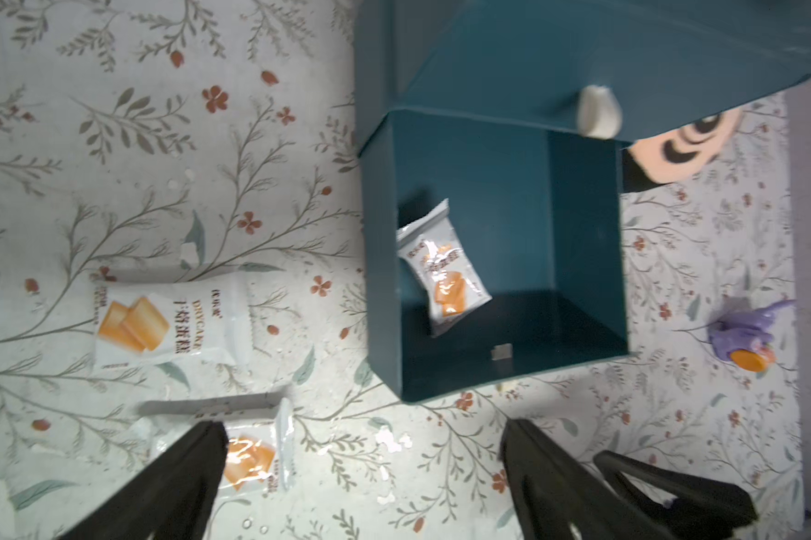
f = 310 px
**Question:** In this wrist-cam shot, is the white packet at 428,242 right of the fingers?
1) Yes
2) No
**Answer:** 1

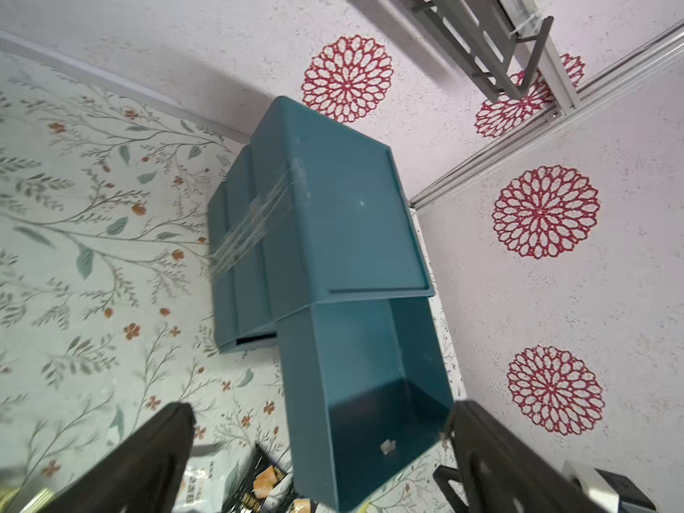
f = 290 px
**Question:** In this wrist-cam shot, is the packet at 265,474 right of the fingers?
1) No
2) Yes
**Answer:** 1

